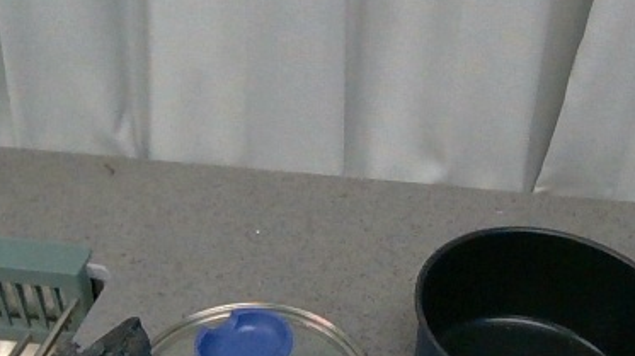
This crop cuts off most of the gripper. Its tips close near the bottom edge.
For alignment with the pot near (554,346), how much vertical motion in the tool frame does the gripper need?
Answer:
10.5 in down.
Tell me the sideways distance I'd have to cover to line up with the pot near (554,346).
Answer:
5.2 in right.
how much further forward from the gripper tips to the pot near (554,346)
Answer:
12.3 in.
